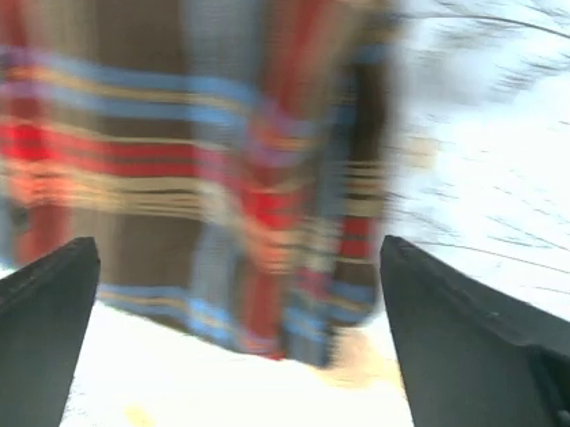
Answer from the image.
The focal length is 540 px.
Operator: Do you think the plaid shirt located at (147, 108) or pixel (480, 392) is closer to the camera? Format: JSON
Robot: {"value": "pixel (480, 392)"}
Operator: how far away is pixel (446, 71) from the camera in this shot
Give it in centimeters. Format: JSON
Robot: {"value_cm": 21.4}
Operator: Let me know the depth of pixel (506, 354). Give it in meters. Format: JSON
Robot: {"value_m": 0.083}
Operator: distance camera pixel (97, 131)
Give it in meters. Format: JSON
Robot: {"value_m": 0.217}
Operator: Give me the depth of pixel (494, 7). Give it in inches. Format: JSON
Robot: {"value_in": 7.8}
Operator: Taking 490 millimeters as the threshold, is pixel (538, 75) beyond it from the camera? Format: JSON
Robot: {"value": false}
